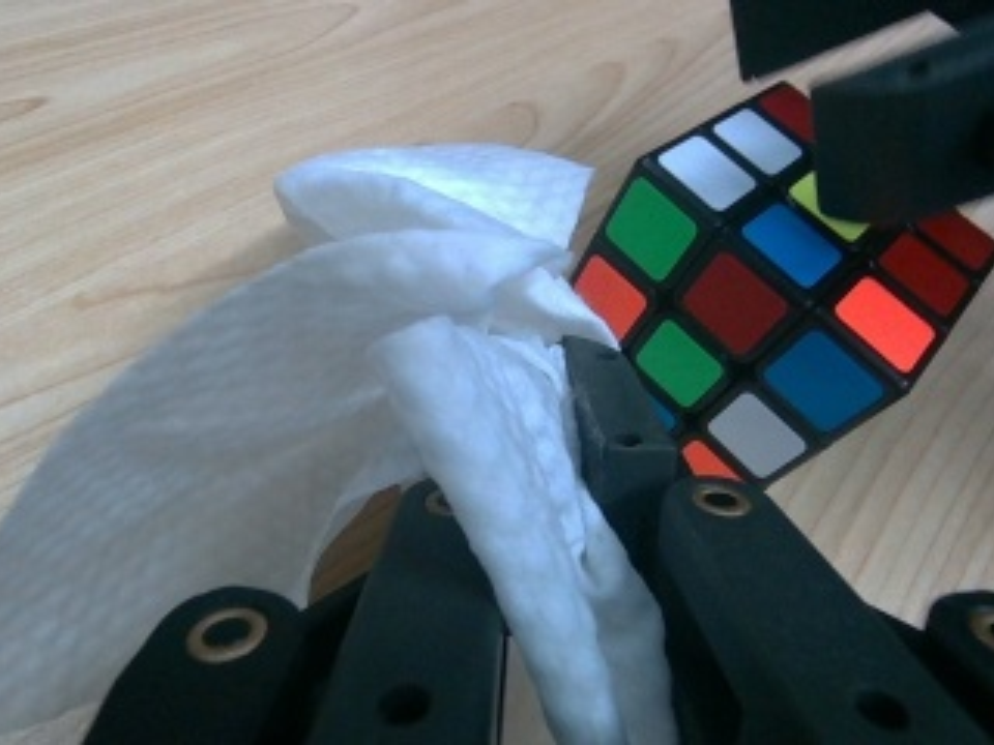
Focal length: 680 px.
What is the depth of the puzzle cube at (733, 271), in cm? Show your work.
Actual size ≈ 5.7 cm
Edge pixels: (622, 186), (898, 398)
Apparent size = √((898 - 622)² + (398 - 186)²) = 348 px
Distance = focal length × actual size / apparent size = 680 × 5.7 / 348 = 11.1 cm
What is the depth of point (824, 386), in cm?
11.7
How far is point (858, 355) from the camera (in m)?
0.110
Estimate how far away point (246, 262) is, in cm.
15.0
